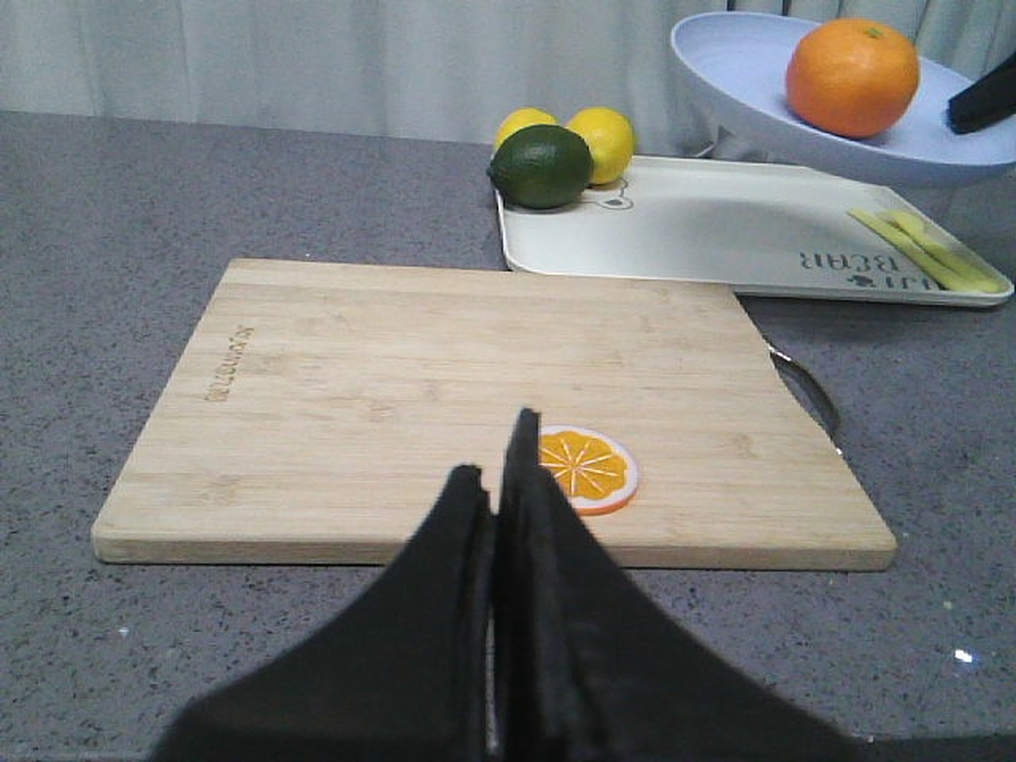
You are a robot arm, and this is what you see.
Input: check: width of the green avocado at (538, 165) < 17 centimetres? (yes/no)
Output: Yes
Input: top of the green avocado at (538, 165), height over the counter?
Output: It reaches 6 centimetres.
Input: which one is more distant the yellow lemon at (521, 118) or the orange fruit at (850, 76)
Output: The yellow lemon.
